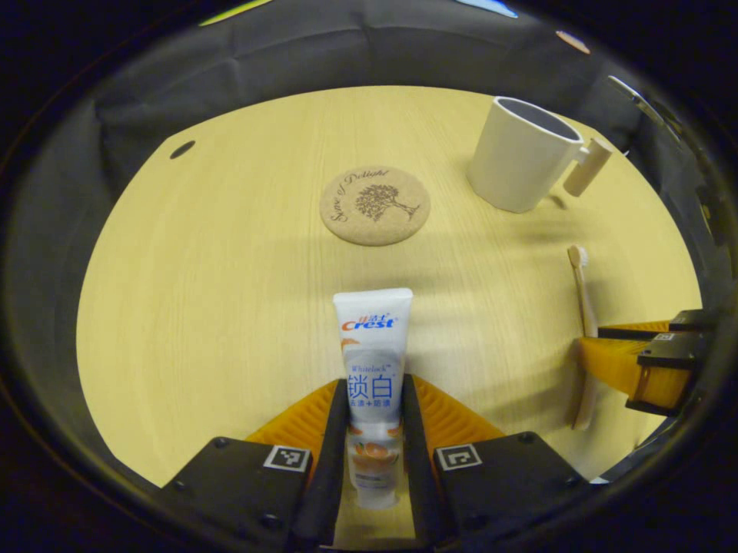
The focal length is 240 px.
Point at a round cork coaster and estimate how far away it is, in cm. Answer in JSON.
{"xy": [376, 198], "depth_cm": 18.9}
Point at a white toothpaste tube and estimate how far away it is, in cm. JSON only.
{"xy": [372, 312], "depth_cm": 11.3}
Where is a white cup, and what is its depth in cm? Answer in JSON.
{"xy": [530, 144], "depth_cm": 12.1}
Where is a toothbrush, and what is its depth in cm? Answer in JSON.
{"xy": [577, 252], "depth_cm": 16.6}
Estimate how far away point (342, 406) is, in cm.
10.7
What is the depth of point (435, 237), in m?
0.180
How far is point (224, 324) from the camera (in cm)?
15.2
